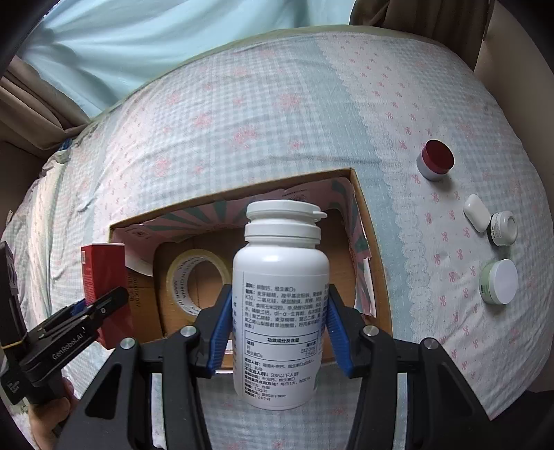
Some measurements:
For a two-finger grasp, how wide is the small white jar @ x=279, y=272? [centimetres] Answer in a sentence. The width of the small white jar @ x=279, y=272 is 4.4 cm.
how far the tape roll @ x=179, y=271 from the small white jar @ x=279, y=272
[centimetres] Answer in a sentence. The small white jar @ x=279, y=272 lies at a distance from the tape roll @ x=179, y=271 of about 22.9 cm.
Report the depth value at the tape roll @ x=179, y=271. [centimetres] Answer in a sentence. The tape roll @ x=179, y=271 sits 26.7 cm from the camera.
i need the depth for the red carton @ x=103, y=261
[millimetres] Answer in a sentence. In this image, the depth of the red carton @ x=103, y=261 is roughly 167 mm.
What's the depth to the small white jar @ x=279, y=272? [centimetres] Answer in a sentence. Relative to the camera, the small white jar @ x=279, y=272 sits at a depth of 8.5 cm.
